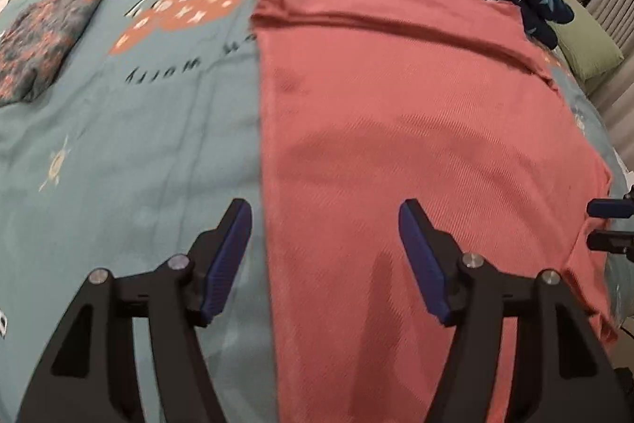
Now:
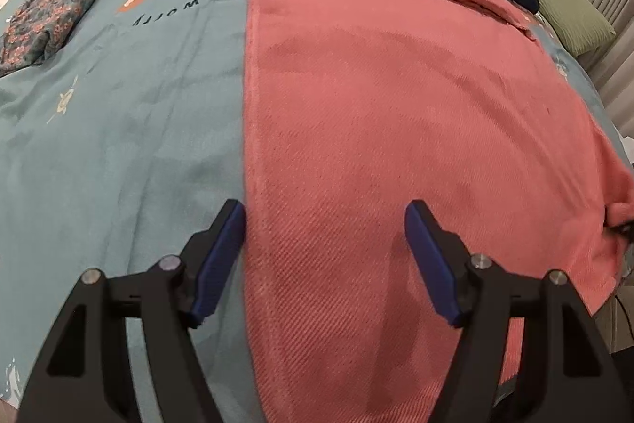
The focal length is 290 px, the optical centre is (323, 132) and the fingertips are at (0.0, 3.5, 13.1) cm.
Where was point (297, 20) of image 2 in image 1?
[321, 102]
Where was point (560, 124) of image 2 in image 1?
[578, 199]
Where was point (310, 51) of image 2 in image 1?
[330, 142]
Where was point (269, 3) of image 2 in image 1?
[285, 73]
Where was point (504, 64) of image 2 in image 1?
[532, 139]
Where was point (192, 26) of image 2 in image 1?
[194, 99]
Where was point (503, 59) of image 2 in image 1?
[531, 131]
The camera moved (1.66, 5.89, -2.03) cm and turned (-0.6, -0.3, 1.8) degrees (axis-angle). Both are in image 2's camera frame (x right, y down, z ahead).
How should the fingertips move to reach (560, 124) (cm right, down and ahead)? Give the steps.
Same point in image 1: (578, 199)
Lens distortion: too large to triangulate
Depth by eye ≈ 20.0 cm
Right of the camera ≈ 21.8 cm
Down from the camera ≈ -0.7 cm
From the fingertips = (right, down, depth) - fingertips = (21.8, -0.7, 20.0) - (0.0, 3.5, 13.1) = (21.8, -4.2, 6.9) cm
Is that point where the fingertips would close? no
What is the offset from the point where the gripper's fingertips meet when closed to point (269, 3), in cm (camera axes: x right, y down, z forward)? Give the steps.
Same point in image 1: (285, 73)
Lens distortion: too large to triangulate
Depth by eye ≈ 20.0 cm
Right of the camera ≈ -4.0 cm
Down from the camera ≈ -9.7 cm
From the fingertips = (right, down, depth) - fingertips = (-4.0, -9.7, 20.0) - (0.0, 3.5, 13.1) = (-4.0, -13.2, 6.9) cm
Is that point where the fingertips would close? no
